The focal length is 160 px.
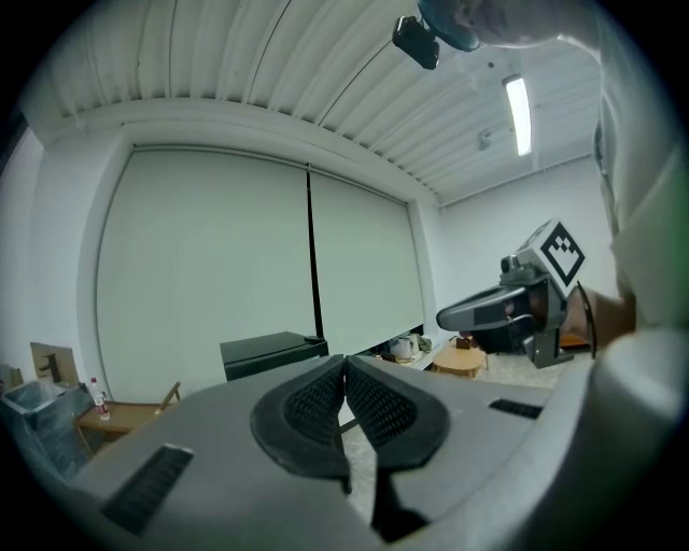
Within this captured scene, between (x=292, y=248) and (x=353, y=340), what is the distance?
1.063m

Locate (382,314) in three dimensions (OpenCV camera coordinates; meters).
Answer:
(0.449, 0.457, 1.851)

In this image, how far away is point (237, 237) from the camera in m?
1.103

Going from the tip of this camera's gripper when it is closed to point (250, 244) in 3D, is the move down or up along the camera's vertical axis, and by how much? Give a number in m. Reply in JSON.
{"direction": "up", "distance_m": 0.298}

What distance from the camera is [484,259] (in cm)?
249.0

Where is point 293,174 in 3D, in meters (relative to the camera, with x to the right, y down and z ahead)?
(-0.521, -1.034, 1.460)

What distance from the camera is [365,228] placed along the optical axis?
6.267 feet

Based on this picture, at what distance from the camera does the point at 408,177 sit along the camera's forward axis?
228.9cm

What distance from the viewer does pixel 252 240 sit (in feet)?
3.835

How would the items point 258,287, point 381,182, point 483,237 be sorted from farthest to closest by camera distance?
point 483,237 → point 381,182 → point 258,287

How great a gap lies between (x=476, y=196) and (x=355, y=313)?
10.803ft

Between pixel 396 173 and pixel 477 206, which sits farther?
pixel 477 206

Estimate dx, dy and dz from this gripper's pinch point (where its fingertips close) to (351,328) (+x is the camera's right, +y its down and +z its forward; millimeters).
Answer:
(61, 473, 1457)

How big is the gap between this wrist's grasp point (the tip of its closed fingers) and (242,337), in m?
1.246

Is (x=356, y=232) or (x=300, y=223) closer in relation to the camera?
(x=300, y=223)

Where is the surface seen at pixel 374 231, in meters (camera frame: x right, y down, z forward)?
(0.374, -0.559, 1.996)

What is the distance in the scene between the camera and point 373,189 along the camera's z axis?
6.856 feet

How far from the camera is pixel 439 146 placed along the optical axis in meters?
1.652

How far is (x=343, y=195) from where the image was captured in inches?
70.64

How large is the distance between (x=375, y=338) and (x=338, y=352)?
19.48 inches

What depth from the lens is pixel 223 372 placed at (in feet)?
2.938

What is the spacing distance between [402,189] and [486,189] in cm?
190.3

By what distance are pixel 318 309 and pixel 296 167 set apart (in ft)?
4.808

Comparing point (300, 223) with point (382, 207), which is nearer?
point (300, 223)

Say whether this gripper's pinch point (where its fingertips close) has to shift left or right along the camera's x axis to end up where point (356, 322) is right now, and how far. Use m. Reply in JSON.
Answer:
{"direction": "right", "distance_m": 0.118}

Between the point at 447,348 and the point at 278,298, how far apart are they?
191.4 cm

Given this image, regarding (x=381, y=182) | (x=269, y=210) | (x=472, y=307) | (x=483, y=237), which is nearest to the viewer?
(x=472, y=307)
